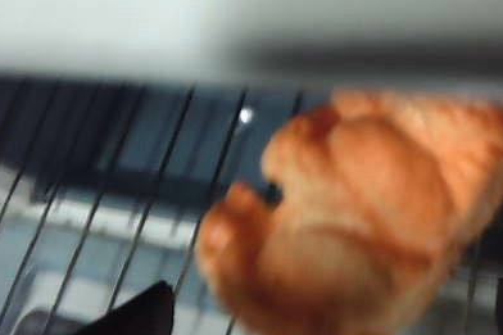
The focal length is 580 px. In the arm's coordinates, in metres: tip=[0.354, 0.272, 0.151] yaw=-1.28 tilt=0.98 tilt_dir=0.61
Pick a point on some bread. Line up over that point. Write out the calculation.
Bread: pixel (362, 220)
Spot straight below the gripper: (338, 299)
Error right in the picture ≈ 0.008 m
Error up in the picture ≈ 0.014 m
Picture right, in the arm's axes = (cos(yaw), sin(yaw)) = (cos(-1.28), sin(-1.28)) = (0.287, -0.958)
Picture up, in the arm's axes = (-sin(yaw), cos(yaw)) = (0.958, 0.287)
Move = error right · picture right + error up · picture up = 0.008 · (0.287, -0.958) + 0.014 · (0.958, 0.287) = (0.016, -0.004) m
Goal = tip + move = (0.354, 0.272) + (0.016, -0.004) = (0.370, 0.268) m
Distance to move = √(0.016² + (-0.004)²) = 0.016 m
Lined up before moving (within 0.02 m)? 0.016 < 0.02, so yes
